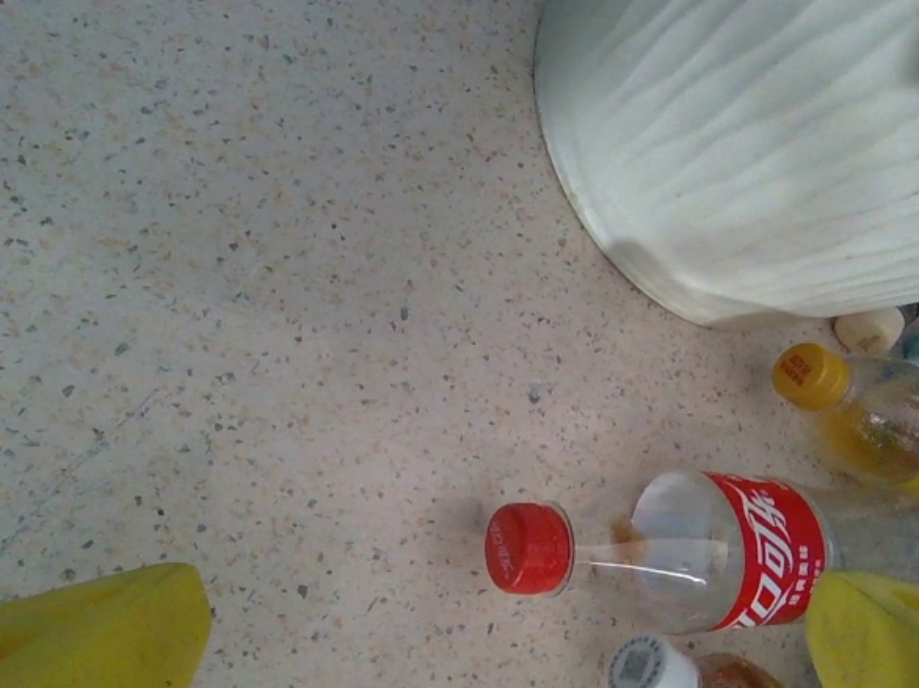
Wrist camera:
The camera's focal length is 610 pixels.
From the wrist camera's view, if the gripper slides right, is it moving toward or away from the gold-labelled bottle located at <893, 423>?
Toward
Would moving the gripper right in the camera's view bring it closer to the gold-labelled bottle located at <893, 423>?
Yes
